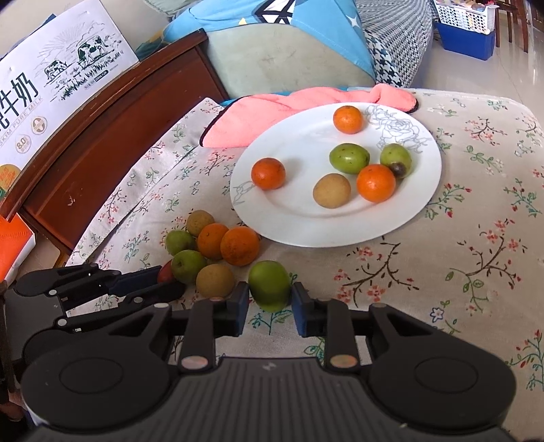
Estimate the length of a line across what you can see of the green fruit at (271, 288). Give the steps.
Physical size ≈ 3.1 cm
Opposite edges: (264, 260), (278, 311)
Size in pixels = √((278 - 264)² + (311 - 260)²) = 53 px
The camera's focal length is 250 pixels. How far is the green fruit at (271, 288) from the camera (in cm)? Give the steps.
Distance from the camera = focal length × physical size / size in pixels = 250 × 3.1 / 53 = 14.6 cm
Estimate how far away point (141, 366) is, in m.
0.050
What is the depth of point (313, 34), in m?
0.298
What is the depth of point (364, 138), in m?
0.237
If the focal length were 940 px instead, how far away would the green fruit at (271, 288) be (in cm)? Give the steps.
Distance from the camera = focal length × physical size / size in pixels = 940 × 3.1 / 53 = 55.0 cm
